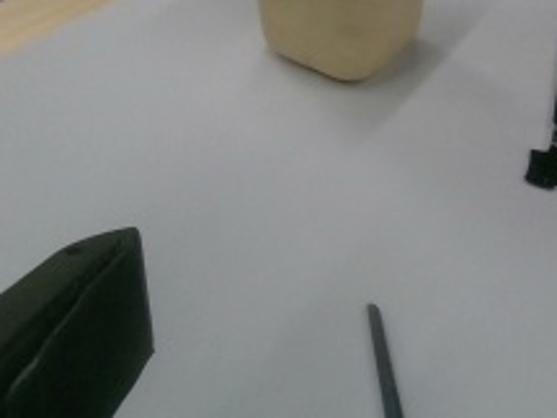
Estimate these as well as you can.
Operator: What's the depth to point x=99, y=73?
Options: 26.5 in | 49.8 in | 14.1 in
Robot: 14.1 in
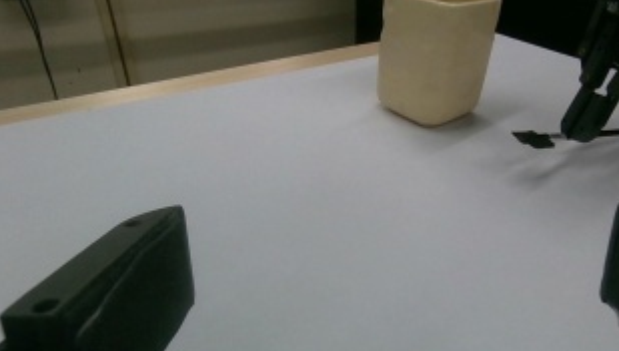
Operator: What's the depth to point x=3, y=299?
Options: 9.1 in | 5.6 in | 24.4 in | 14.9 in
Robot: 9.1 in
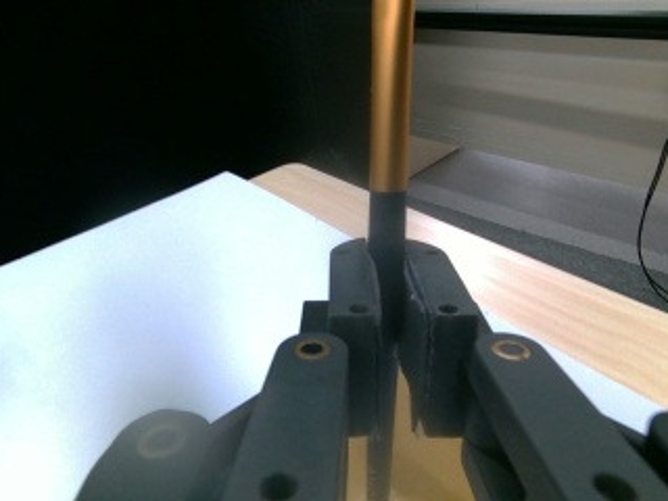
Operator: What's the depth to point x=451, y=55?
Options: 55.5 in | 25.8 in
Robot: 55.5 in
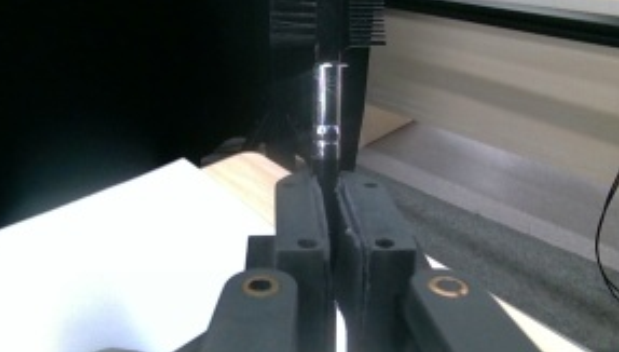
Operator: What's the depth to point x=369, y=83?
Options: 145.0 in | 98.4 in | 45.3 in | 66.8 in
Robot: 66.8 in
